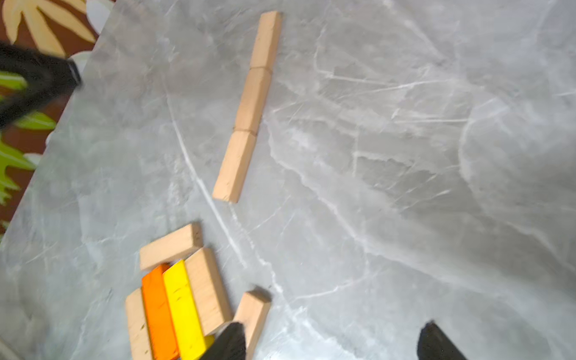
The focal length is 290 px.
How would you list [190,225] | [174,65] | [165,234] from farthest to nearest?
[174,65] > [165,234] > [190,225]

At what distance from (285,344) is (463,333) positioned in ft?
0.488

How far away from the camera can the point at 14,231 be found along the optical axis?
1.736 ft

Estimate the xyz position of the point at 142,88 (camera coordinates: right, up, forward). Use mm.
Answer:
(-218, 131, 474)

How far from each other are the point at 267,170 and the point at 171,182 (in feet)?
0.462

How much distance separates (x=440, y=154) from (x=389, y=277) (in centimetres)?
10.9

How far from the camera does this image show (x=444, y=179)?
0.747 feet

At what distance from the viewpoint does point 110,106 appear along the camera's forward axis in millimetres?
501

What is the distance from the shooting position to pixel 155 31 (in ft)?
1.652

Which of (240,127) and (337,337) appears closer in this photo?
(337,337)

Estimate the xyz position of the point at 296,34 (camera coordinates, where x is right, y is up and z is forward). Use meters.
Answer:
(0.013, 0.168, 0.353)

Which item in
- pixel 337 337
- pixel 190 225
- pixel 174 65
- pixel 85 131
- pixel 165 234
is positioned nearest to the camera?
pixel 337 337

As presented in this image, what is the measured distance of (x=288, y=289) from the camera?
10.76 inches

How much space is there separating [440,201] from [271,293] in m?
0.175

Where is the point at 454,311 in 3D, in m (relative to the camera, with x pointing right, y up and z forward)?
(0.127, -0.094, 0.202)

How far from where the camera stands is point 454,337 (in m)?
0.198

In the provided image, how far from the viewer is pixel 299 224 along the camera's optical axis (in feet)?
0.935

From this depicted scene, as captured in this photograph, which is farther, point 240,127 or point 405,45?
point 240,127

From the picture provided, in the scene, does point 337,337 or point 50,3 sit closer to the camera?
point 337,337

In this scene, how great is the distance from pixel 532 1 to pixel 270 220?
0.316 meters

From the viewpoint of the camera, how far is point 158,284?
1.090 ft

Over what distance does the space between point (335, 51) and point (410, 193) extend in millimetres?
176

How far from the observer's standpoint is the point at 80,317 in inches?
15.68
